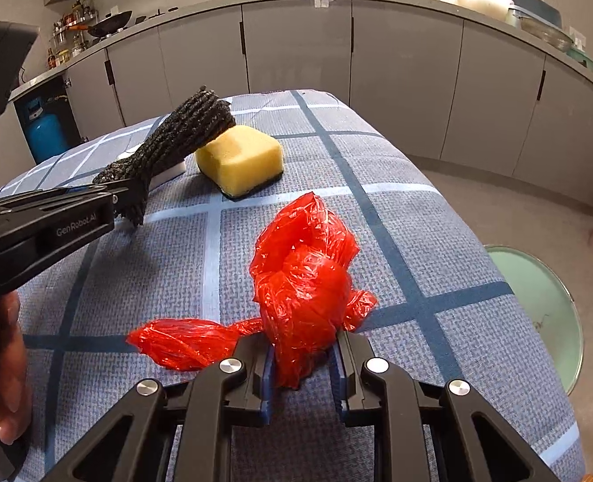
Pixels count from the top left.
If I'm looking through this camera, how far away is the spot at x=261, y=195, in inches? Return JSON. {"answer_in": 8.0}
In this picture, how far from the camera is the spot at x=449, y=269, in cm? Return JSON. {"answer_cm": 14.3}
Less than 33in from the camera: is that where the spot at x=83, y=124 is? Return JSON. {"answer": false}
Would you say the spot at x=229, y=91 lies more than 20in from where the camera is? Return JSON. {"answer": true}
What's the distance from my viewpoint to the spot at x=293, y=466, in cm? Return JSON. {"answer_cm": 7.8}
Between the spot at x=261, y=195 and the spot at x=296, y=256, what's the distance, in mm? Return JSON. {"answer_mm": 114}
